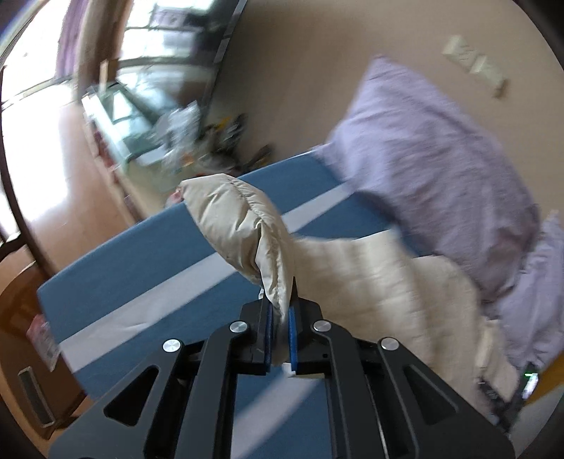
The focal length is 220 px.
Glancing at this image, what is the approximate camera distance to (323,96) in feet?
1.80

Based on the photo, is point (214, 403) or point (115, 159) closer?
point (214, 403)

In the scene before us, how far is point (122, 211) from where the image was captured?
83.7cm

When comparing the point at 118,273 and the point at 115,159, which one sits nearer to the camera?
the point at 118,273

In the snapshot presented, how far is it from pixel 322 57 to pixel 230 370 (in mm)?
701

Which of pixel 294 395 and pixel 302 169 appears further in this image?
pixel 302 169

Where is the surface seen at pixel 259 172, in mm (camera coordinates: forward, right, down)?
(334, -35, -89)

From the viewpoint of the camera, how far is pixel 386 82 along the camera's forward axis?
0.37 m

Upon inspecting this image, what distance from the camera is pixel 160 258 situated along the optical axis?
18.6 centimetres

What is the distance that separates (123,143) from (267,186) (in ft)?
2.32

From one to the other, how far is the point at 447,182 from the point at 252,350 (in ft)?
1.46

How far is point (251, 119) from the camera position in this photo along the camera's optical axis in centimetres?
70.9

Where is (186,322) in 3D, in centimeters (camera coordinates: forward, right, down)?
(16.1, -8.2, 8.1)

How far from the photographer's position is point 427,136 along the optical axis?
328 mm

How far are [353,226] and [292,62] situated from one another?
553mm

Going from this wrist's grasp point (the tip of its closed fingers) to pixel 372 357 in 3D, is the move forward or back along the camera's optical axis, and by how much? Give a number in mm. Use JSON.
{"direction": "back", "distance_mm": 69}

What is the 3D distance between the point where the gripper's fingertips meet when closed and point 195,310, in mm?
94

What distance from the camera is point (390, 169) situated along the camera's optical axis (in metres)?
0.36

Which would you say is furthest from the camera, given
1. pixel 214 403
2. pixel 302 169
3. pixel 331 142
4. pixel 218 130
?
pixel 218 130

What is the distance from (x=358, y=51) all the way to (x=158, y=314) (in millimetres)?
693

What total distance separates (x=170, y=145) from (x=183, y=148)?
0.05 m

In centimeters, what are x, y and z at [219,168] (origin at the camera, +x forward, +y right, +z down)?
(72.8, -22.1, -21.3)

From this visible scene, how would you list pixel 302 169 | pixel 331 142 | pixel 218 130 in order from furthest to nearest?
1. pixel 218 130
2. pixel 331 142
3. pixel 302 169

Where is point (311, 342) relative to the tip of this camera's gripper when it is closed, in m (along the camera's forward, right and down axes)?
(-0.059, 0.011, 0.007)

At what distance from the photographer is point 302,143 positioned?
0.66 meters

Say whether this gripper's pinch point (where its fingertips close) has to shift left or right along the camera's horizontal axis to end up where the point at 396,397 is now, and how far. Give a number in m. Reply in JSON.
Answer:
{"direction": "right", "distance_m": 0.033}

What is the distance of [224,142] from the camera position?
743 millimetres
